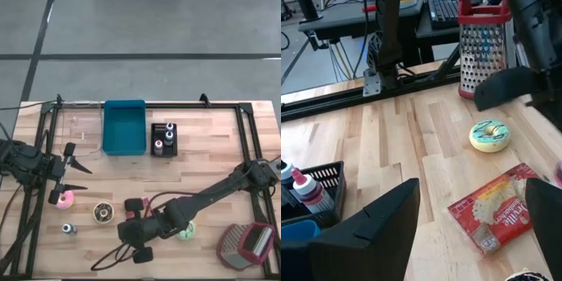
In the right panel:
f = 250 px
Query: Can you tell me how I should move the hand, sideways, vertically and forward or back, to get to the red food packet at pixel column 499, row 210?
Options: left 64 mm, up 173 mm, forward 230 mm | right 64 mm, up 173 mm, forward 230 mm | left 64 mm, down 173 mm, forward 230 mm | right 64 mm, down 173 mm, forward 230 mm
Result: right 64 mm, down 173 mm, forward 230 mm
Query: How far ahead of the fingertips is the green donut at pixel column 489, row 134, measured along the gripper's pointing direction?
Options: 390 mm | 837 mm
Result: 390 mm
Query: L/R offset to the green donut at pixel column 489, row 134 from the tips?
Options: right 67 mm | left 67 mm
Result: right 67 mm
